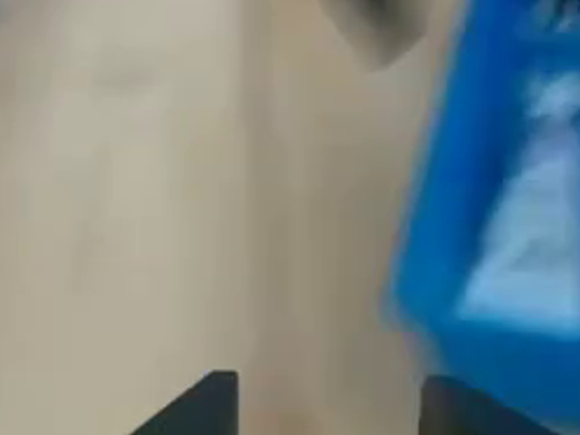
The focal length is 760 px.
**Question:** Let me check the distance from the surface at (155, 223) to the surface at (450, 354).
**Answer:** 12.9 cm

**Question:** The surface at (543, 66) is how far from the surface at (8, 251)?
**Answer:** 20.2 cm

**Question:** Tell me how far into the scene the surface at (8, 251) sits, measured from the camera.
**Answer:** 27.1 cm

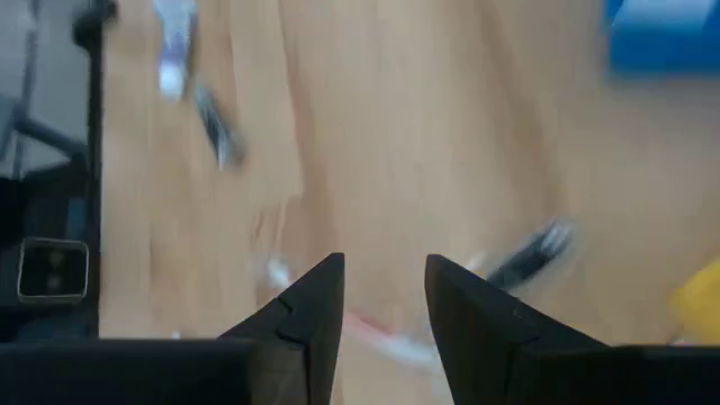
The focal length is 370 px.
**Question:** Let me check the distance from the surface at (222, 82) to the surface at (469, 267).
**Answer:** 22.5 cm

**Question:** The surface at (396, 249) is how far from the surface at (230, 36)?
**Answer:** 21.6 cm

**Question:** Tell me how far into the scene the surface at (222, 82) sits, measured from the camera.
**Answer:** 28.1 cm

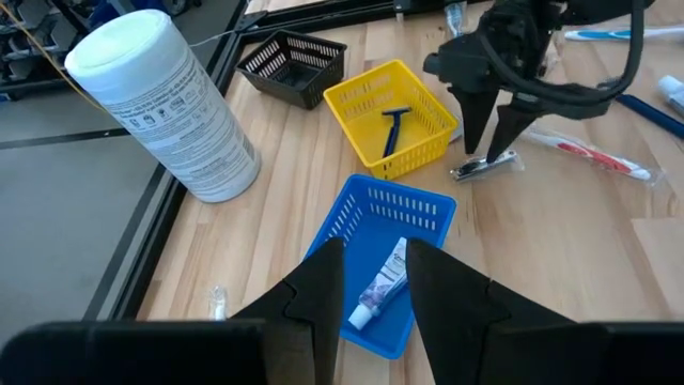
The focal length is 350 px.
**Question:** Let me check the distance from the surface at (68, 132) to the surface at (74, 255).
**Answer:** 107.0 cm

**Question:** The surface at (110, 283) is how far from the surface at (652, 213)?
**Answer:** 178.0 cm

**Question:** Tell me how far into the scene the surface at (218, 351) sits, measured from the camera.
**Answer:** 3.5 cm

